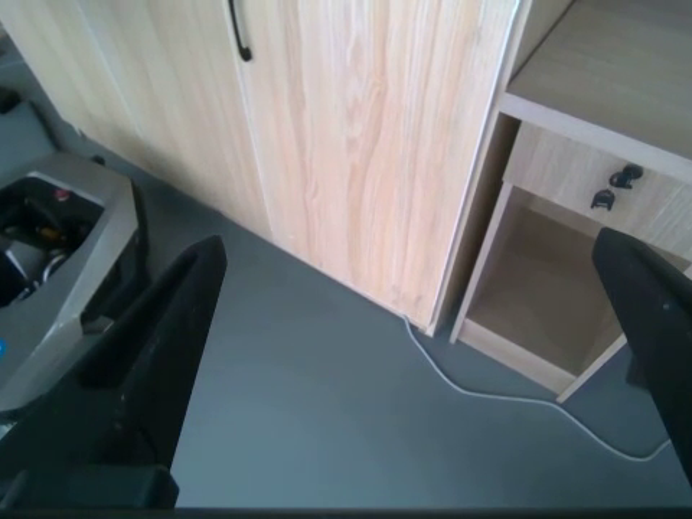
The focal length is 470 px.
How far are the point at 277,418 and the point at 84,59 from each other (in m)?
0.88

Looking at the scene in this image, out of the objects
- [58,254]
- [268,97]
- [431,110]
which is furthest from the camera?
[58,254]

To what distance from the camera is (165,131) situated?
1079 millimetres

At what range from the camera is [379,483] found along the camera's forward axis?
933 millimetres

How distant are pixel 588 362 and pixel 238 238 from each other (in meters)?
0.88

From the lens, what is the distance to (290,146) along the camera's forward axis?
34.01 inches

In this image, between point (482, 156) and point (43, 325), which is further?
point (43, 325)

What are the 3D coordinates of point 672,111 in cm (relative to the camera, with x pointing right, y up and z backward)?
(38.8, 17.6, -55.5)

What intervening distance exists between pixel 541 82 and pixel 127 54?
2.572ft

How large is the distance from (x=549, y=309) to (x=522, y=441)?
28.6 centimetres

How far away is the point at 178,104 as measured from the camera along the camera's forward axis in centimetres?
97.1

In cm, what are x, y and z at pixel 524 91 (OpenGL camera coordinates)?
(21.6, 20.3, -57.4)

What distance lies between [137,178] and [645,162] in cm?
126.4

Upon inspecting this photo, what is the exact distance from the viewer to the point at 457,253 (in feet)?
2.75

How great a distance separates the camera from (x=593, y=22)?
0.67m

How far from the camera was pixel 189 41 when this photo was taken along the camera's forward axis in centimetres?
82.2

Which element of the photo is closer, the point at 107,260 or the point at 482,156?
the point at 482,156

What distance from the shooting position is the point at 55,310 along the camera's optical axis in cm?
90.5

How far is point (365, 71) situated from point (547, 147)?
26.6 centimetres

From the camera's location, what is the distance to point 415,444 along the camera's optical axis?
3.211ft

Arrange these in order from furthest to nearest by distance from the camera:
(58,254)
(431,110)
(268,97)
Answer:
(58,254), (268,97), (431,110)

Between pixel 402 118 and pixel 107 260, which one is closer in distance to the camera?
pixel 402 118

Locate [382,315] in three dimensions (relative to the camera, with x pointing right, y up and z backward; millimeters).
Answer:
(91, -136, -1158)
